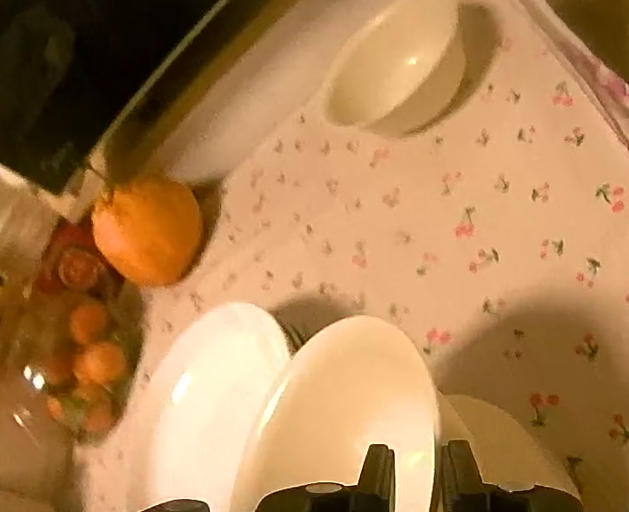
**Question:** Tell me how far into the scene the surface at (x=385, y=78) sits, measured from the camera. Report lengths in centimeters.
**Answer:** 44 centimeters

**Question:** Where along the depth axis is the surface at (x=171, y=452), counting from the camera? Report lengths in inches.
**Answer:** 16 inches

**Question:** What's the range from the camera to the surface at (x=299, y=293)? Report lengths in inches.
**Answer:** 16 inches

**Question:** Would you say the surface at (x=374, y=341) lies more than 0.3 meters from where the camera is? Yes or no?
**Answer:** no

